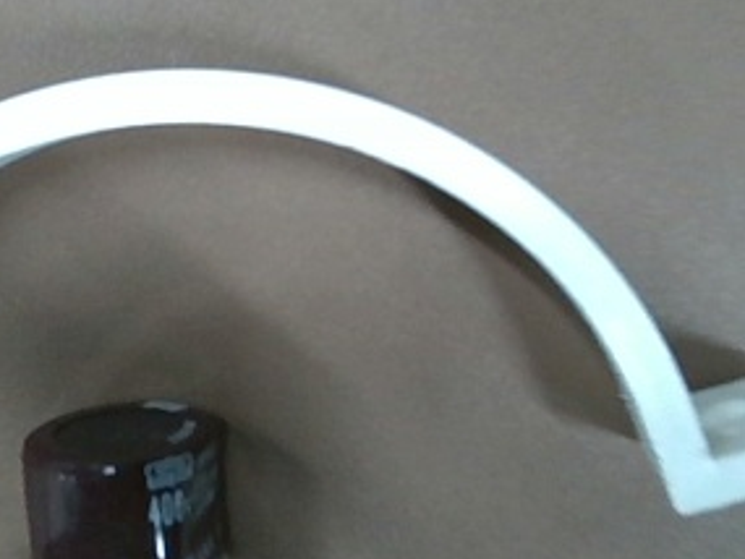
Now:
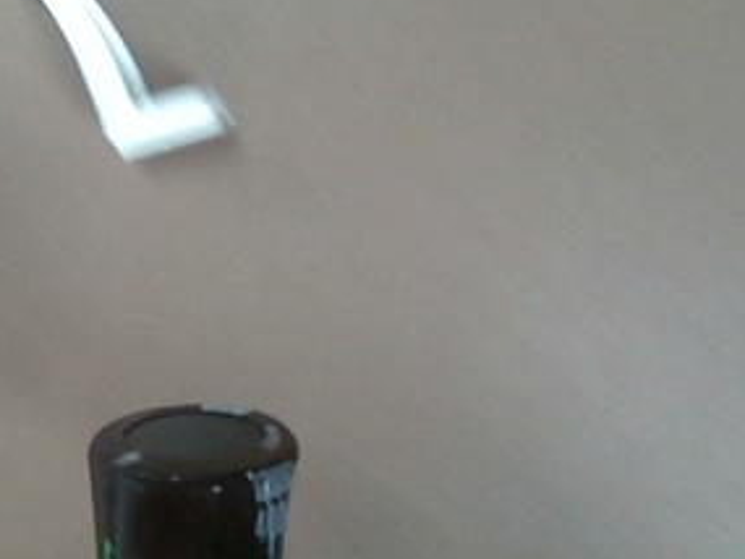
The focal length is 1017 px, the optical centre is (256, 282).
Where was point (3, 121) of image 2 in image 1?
[449, 440]
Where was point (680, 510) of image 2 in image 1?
out of view
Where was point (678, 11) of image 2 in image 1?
out of view
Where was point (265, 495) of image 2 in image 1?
moved
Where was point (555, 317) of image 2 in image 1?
out of view
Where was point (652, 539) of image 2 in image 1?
out of view
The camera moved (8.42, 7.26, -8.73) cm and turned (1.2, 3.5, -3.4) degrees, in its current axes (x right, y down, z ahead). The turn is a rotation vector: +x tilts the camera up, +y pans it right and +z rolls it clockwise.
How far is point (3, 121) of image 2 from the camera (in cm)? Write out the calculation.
In image 1: (449, 440)
Lens distortion: small
With the camera's turn undone = (449, 440) rotated by (-1.2, -3.5, 3.4) degrees = (376, 470)
Disparity in x = 376 - 3 = 373 px
Pixels from centre = 376 - 256 = 120 px
Depth = (focal length * move right - pixels from centre * move ahead) / disparity = (1017 * 8.42 - 120 * (-8.73)) / 373 = (8563.14 - (-1047.6)) / 373 = 9610.74 / 373 = 25.8 cm
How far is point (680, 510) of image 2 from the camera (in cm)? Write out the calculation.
In image 1: out of view, so can't triangulate
Estimated depth ~ 28.4 cm
